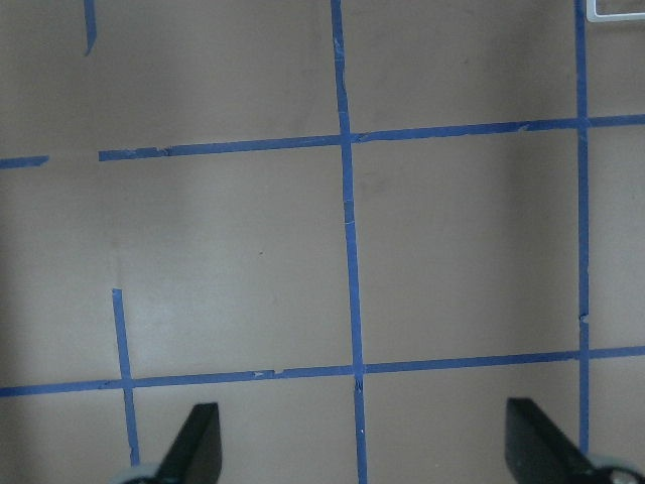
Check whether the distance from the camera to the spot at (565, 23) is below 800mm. yes
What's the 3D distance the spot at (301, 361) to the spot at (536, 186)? 304mm
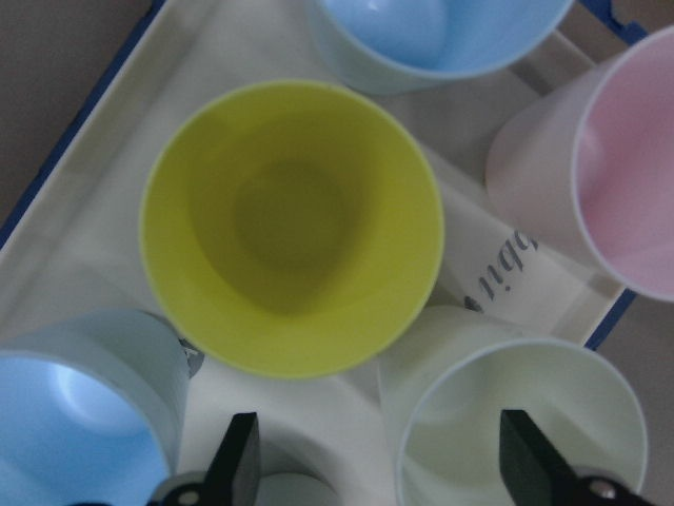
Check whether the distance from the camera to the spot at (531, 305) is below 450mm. yes
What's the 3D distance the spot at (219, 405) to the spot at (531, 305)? 145mm
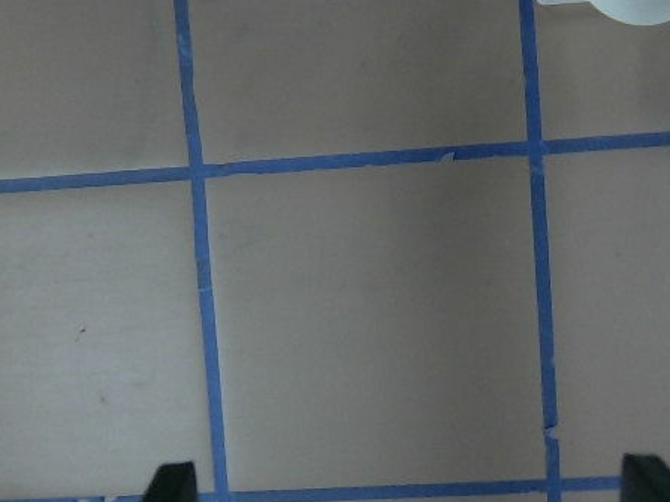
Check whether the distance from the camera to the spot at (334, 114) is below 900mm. yes
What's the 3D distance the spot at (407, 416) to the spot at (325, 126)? 215mm
